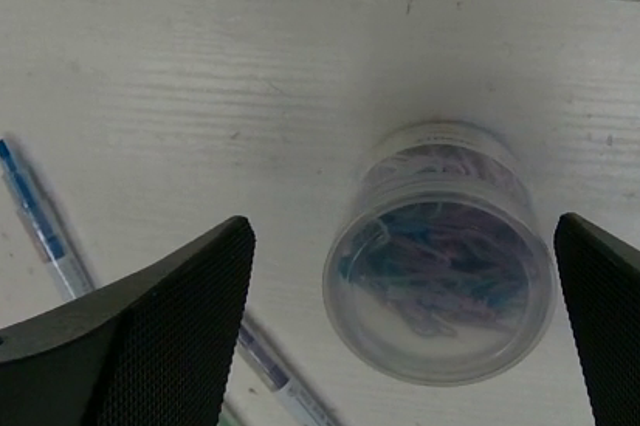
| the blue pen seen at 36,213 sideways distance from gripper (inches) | left by 5 |
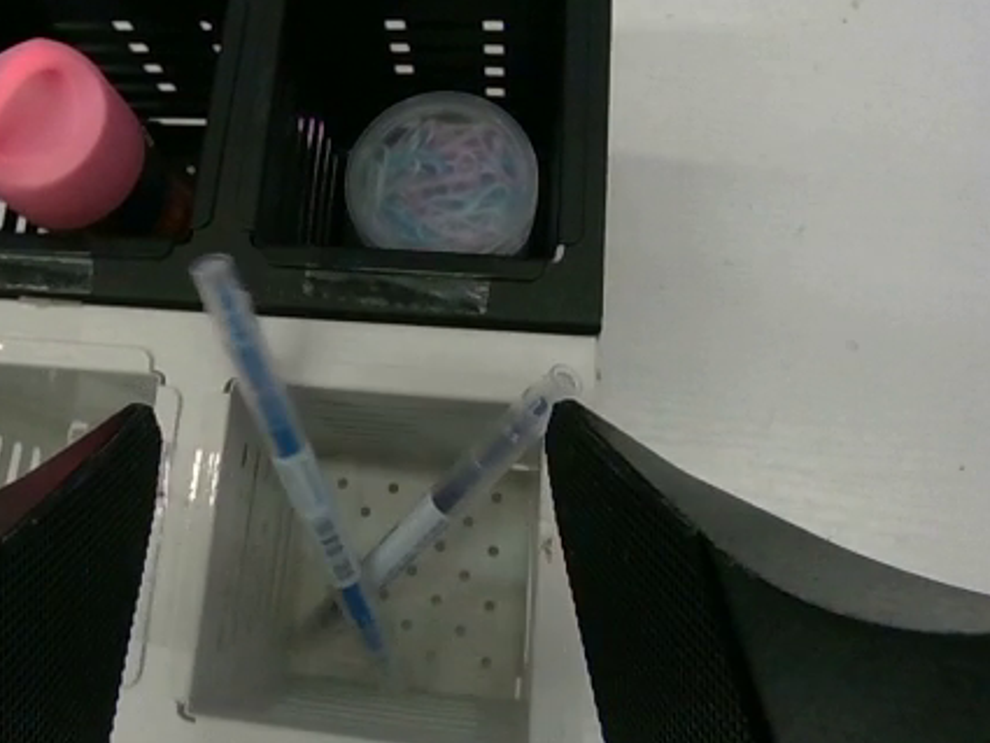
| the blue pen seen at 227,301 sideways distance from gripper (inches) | left by 1 |
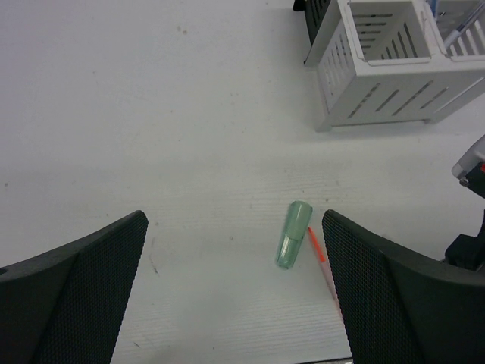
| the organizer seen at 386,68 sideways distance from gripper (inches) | right by 6 |
